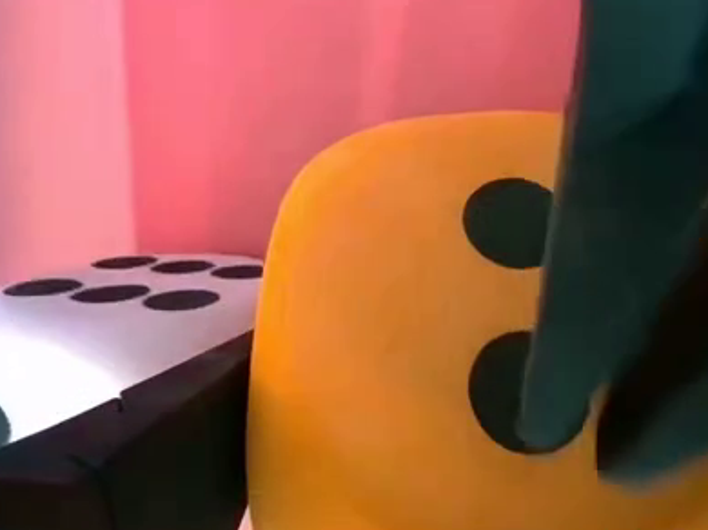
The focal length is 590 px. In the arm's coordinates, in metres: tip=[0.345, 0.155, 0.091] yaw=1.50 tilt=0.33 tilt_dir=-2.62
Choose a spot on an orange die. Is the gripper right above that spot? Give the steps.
Orange die: at (400, 371)
Where the gripper would land: (497, 353)
Error right in the picture ≈ -0.009 m
Error up in the picture ≈ 0.005 m (measured in the arm's xy plane; from this camera angle, the point appears below the landing spot)
Picture right, in the arm's axes = (cos(yaw), sin(yaw)) = (cos(1.50), sin(1.50)) = (0.071, 0.997)
Picture up, in the arm's axes = (-sin(yaw), cos(yaw)) = (-0.997, 0.071)
Move = error right × picture right + error up × picture up = -0.009 × (0.071, 0.997) + 0.005 × (-0.997, 0.071) = (-0.006, -0.009) m
New position = tip + move = (0.345, 0.155) + (-0.006, -0.009) = (0.339, 0.146) m
Distance to move = √((-0.006)² + (-0.009)²) = 0.011 m
Lined up (within 0.02 m)? 0.011 < 0.02, so yes
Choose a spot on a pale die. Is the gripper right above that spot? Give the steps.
Pale die: at (95, 327)
Where the gripper would land: (497, 353)
Error right in the picture ≈ -0.089 m
Error up in the picture ≈ 0.001 m
Picture right, in the arm's axes = (cos(yaw), sin(yaw)) = (cos(1.50), sin(1.50)) = (0.071, 0.997)
Picture up, in the arm's axes = (-sin(yaw), cos(yaw)) = (-0.997, 0.071)
Move = error right × picture right + error up × picture up = -0.089 × (0.071, 0.997) + 0.001 × (-0.997, 0.071) = (-0.007, -0.089) m
New position = tip + move = (0.345, 0.155) + (-0.007, -0.089) = (0.338, 0.066) m
Distance to move = √((-0.007)² + (-0.089)²) = 0.089 m
Lined up (within 0.02 m)? 0.089 ≥ 0.02, so no
